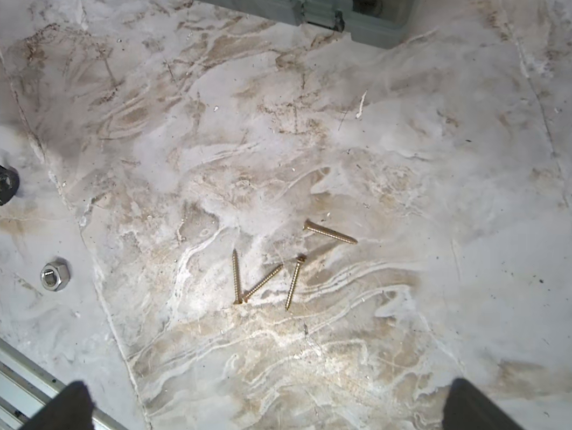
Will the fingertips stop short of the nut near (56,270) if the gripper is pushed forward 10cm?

yes

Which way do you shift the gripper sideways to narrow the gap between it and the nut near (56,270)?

left

